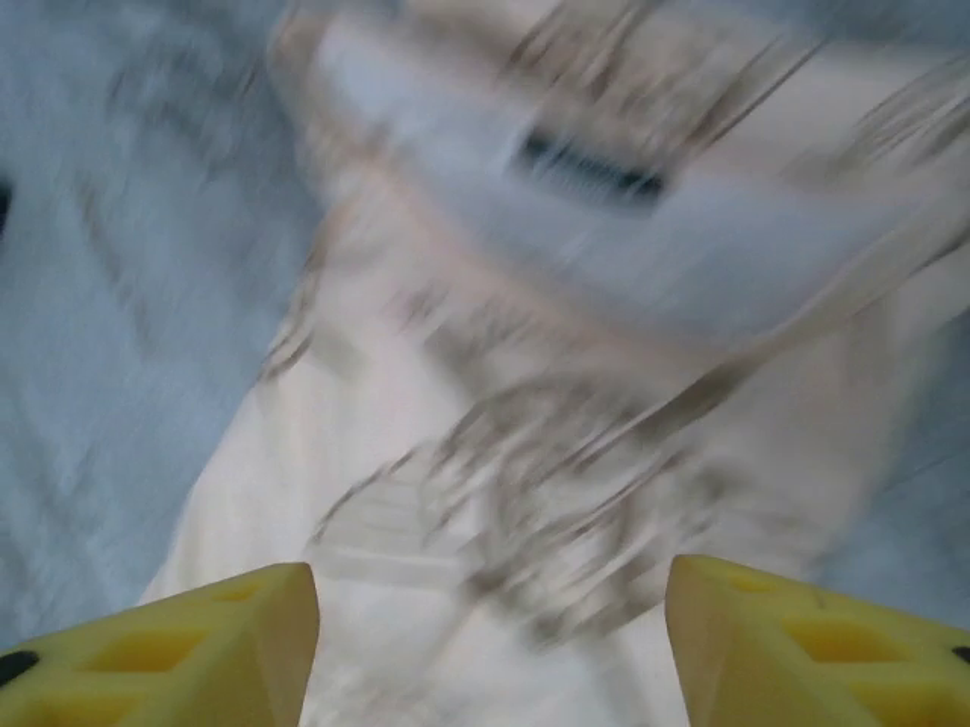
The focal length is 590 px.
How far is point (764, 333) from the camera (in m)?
0.189
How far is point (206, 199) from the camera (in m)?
0.280
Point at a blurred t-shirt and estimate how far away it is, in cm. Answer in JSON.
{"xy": [499, 455], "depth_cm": 18.8}
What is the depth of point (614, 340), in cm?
18.5
